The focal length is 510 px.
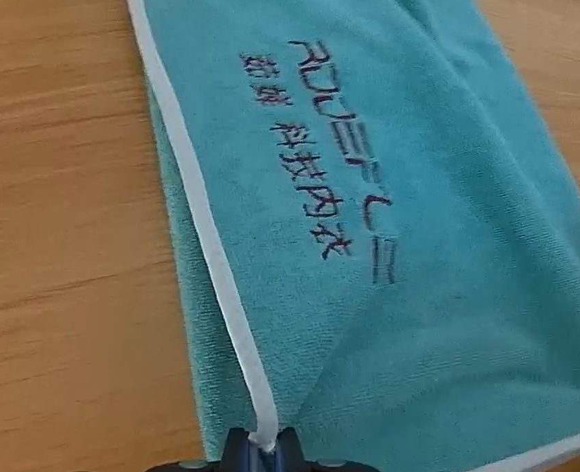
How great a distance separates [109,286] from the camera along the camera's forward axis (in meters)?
0.202

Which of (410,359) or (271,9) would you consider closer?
(410,359)

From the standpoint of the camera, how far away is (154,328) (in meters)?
0.201

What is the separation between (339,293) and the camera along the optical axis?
203 mm

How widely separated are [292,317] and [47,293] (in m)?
0.101

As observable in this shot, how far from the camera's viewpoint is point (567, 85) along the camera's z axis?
350 millimetres

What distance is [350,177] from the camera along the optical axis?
233 millimetres

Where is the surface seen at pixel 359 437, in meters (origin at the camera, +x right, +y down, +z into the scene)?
(0.027, 0.077, 0.186)

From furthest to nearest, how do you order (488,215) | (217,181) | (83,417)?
(488,215), (217,181), (83,417)

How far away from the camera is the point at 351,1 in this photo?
28.9cm

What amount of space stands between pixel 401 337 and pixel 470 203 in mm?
89

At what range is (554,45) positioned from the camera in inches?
14.53

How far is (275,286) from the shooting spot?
0.194m

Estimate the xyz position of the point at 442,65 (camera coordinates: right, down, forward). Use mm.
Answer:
(87, -99, 275)

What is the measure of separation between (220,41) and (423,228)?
0.451ft

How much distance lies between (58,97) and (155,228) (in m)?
0.087

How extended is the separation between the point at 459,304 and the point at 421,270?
2.4 cm

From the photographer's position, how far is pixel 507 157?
10.20 inches

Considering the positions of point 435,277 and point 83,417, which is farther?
point 435,277

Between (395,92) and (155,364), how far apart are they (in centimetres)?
18.7

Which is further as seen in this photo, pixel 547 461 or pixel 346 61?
pixel 346 61

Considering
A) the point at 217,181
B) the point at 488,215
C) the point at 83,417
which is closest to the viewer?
the point at 83,417

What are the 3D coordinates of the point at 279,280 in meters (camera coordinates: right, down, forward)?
(-0.004, 0.017, 0.196)
